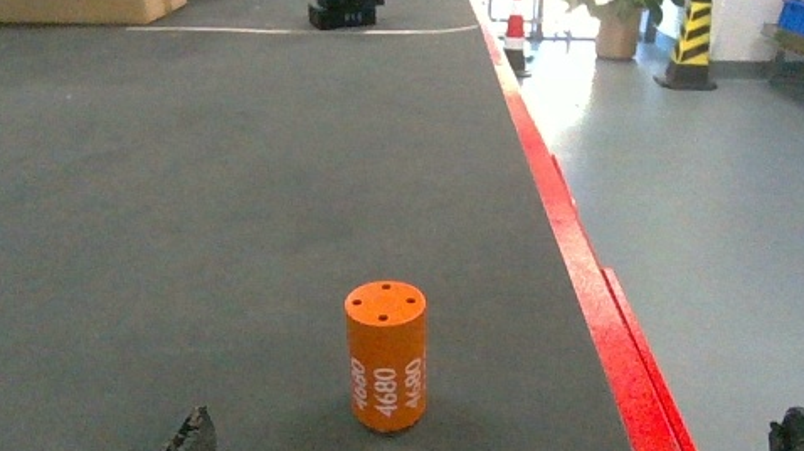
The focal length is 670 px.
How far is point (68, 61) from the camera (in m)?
1.176
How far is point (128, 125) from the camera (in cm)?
88.5
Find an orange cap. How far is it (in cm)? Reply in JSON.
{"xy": [386, 359], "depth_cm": 36.1}
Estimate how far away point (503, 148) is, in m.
0.820
